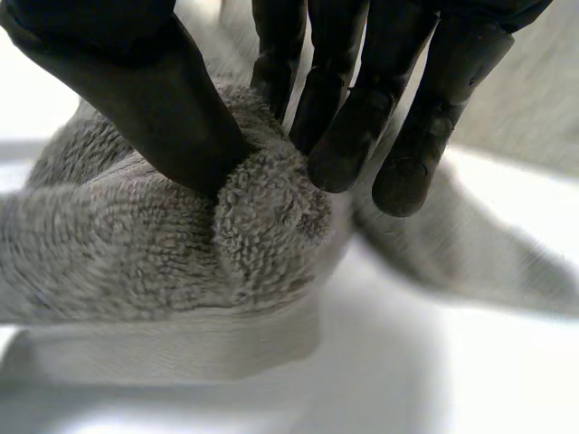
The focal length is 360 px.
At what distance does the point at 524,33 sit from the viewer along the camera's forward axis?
0.54 m

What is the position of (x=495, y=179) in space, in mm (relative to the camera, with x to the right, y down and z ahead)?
(311, -51, 527)

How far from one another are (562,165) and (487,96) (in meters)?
0.16

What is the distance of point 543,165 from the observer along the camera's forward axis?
566mm

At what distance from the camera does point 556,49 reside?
20.51 inches

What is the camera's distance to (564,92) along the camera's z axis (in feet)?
1.73

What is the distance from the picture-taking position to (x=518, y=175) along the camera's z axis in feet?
1.78

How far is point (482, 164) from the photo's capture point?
57.3 cm

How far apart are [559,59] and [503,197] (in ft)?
0.78

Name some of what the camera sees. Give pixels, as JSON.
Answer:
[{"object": "towel", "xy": [262, 217]}]

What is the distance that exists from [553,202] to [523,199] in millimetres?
38

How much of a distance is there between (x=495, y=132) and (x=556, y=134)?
0.08 metres

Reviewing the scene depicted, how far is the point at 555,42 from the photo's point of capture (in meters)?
0.52

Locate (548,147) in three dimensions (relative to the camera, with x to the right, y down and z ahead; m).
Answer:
(0.414, -0.105, 0.557)

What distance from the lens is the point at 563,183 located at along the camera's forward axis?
21.02 inches
